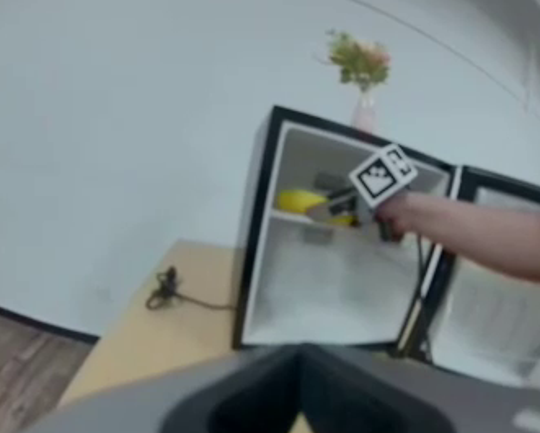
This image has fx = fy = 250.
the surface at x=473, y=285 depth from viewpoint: 0.400 meters
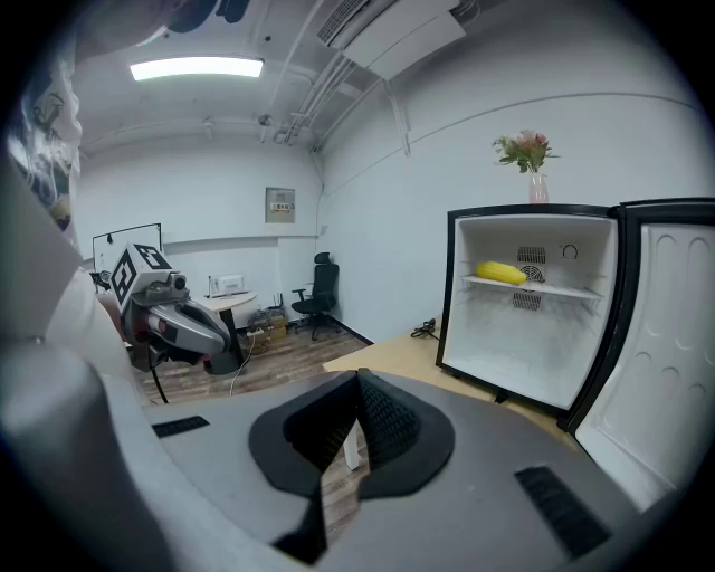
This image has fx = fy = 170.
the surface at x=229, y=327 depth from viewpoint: 1.490 meters
